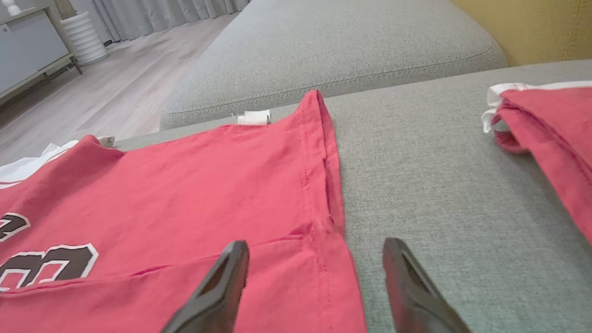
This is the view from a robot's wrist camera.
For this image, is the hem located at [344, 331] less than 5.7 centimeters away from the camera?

Nope.

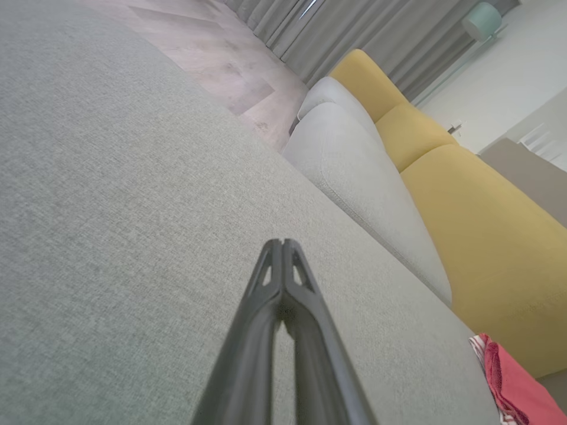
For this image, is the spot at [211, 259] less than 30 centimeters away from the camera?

Yep.

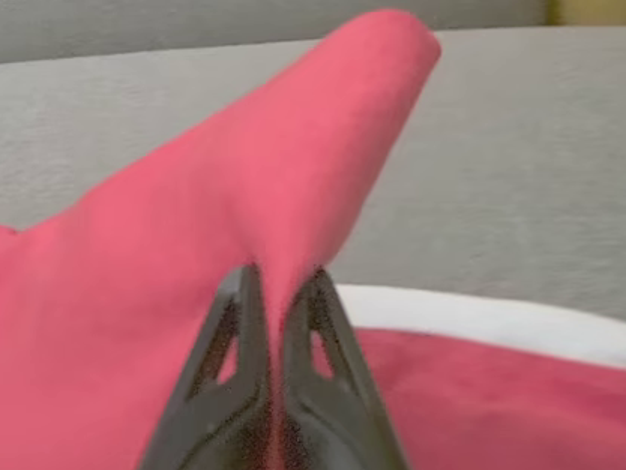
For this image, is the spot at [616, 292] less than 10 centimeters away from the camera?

Nope.

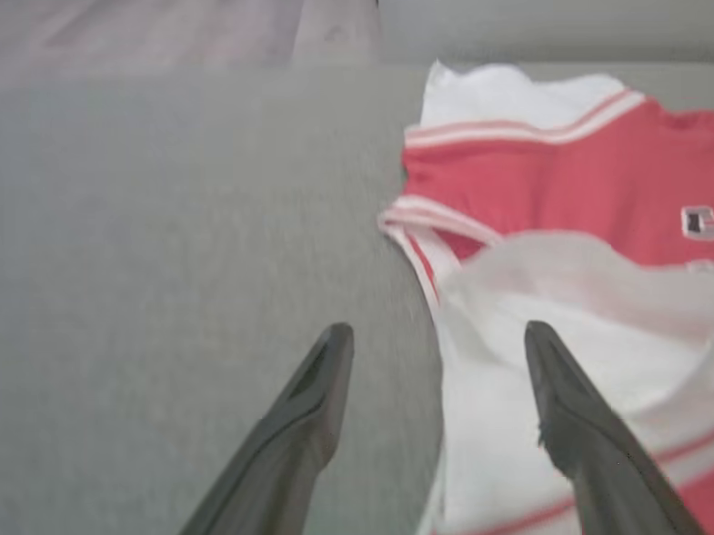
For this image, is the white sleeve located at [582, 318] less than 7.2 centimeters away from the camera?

Nope.

